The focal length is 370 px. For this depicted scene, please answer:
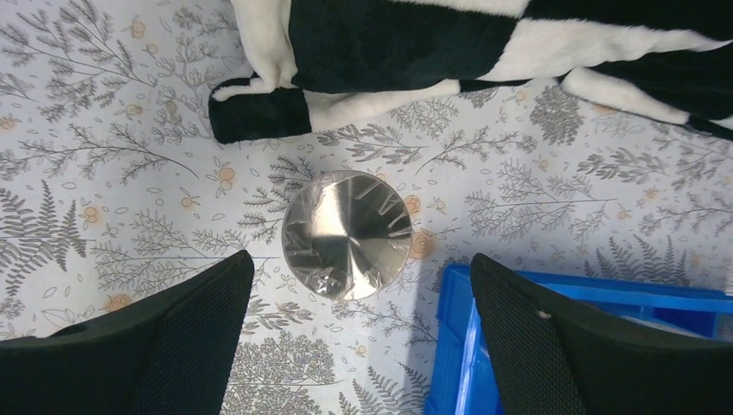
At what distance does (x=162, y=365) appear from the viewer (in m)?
0.082

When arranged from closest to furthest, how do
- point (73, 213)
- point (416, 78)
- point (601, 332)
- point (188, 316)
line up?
point (601, 332) → point (188, 316) → point (416, 78) → point (73, 213)

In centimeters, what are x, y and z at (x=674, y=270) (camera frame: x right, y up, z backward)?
(33.9, -6.5, -40.7)

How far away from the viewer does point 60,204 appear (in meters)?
0.309

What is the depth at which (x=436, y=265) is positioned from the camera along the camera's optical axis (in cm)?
36.3

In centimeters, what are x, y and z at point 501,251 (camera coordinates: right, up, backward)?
(13.4, -4.0, -37.3)

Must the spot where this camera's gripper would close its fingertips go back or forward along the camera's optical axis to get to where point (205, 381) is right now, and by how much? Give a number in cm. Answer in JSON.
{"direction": "back", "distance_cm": 4.5}

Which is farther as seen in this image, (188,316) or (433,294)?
(433,294)

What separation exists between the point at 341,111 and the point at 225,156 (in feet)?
0.361

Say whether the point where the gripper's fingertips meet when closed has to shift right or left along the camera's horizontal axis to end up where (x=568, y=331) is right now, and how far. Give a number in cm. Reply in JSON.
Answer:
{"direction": "right", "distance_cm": 4.5}

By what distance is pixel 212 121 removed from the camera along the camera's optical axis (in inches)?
12.29

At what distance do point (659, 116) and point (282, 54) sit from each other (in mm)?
383

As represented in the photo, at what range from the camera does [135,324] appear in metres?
0.077

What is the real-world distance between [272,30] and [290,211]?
14.7 centimetres

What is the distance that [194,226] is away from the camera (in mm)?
327

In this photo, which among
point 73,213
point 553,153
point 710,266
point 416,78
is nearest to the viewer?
point 416,78

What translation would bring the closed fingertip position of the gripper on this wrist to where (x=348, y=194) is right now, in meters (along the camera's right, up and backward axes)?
(-0.008, 0.027, -0.042)

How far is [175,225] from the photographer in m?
0.324

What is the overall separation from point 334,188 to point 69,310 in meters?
0.287

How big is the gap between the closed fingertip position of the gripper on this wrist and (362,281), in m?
0.050

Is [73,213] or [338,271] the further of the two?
[73,213]

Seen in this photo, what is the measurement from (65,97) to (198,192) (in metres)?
0.130

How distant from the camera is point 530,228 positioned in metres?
0.377

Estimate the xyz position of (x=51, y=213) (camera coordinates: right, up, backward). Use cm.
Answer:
(-26.6, -0.1, -30.9)

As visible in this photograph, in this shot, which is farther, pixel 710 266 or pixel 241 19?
pixel 710 266

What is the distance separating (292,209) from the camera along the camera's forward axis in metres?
0.189

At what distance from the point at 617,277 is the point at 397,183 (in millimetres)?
264
